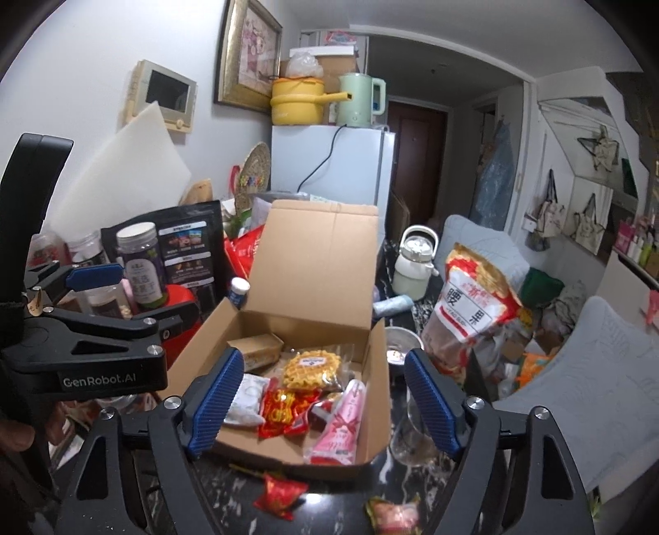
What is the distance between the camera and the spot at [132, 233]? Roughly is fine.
25 cm.
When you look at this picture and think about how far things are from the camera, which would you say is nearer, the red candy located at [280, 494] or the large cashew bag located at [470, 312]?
Going with the red candy.
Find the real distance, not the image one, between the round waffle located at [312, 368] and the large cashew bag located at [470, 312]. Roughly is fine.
26 cm
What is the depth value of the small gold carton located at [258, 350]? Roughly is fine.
That's 39 cm.
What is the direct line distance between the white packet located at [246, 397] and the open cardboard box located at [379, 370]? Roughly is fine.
Roughly 19 cm in a straight line.
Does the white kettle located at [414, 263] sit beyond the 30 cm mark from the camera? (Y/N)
Y.
